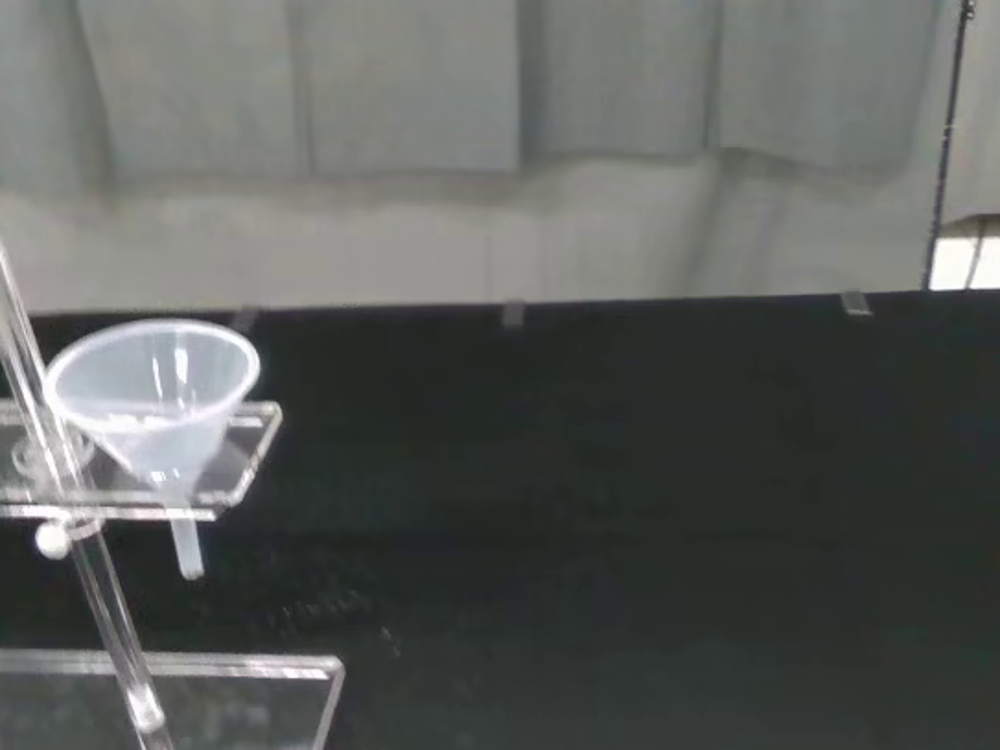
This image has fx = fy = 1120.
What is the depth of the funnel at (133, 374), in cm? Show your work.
Real span ≈ 8.0 cm
Endpoints: (80, 341), (224, 431)
Span in pixels = √((224 − 80)² + (431 − 341)²) = 170 px
Depth = focal length × real span ÷ span in pixels = 1120 × 8.0 ÷ 170 = 52.7 cm
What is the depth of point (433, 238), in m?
1.400
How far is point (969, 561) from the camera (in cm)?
70.2
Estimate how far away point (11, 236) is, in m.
1.440
